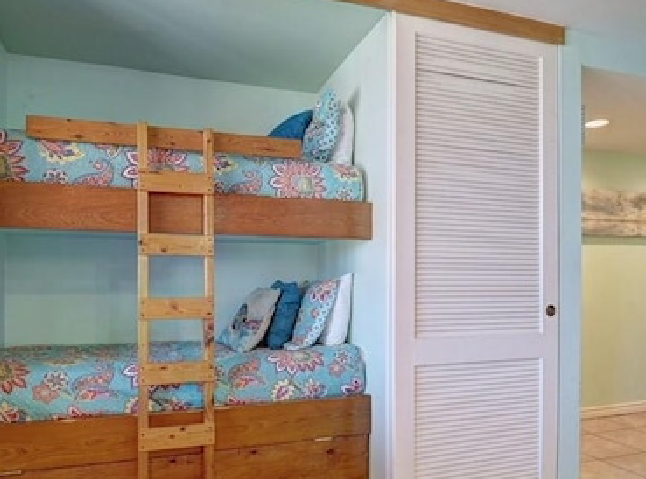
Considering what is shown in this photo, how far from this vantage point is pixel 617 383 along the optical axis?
401cm

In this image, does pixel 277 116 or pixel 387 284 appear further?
pixel 277 116

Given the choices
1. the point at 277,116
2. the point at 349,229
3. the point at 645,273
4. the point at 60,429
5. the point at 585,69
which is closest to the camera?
the point at 60,429

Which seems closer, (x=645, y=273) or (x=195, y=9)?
(x=195, y=9)

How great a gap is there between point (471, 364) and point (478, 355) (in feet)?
0.18

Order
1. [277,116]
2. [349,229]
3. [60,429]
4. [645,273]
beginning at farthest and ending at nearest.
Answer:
[645,273] > [277,116] > [349,229] > [60,429]

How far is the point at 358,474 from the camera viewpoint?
2.09 meters

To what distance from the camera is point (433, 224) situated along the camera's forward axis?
2.09 metres

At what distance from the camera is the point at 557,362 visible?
2.29 meters

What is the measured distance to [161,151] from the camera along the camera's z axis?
1.93 m

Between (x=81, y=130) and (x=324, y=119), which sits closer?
(x=81, y=130)

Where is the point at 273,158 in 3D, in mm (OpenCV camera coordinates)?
(-252, -386, 2120)

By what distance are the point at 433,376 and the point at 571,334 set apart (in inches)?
33.4

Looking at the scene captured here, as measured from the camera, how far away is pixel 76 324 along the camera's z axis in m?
2.46

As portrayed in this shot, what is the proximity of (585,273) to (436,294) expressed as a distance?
259 cm

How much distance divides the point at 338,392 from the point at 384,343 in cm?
35

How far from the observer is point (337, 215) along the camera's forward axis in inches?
82.8

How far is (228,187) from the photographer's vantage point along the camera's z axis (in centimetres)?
200

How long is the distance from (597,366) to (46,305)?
439 centimetres

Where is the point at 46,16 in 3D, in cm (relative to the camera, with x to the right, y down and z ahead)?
(-140, -111, 213)

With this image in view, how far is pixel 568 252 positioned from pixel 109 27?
2670mm

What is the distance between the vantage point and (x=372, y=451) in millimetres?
2101

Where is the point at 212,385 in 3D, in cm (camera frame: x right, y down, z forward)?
(-49, 64, 181)
